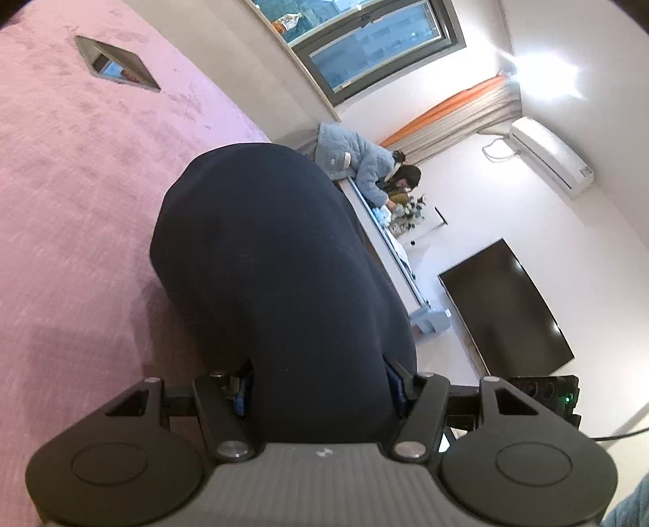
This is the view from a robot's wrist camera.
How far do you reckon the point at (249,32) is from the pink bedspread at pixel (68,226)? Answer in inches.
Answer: 69.3
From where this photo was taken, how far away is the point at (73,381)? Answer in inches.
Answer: 6.7
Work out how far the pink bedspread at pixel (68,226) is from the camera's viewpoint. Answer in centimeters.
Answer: 22.6
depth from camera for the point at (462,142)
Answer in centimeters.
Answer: 226.6
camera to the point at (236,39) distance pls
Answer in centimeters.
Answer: 127.3
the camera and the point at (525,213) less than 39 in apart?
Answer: no
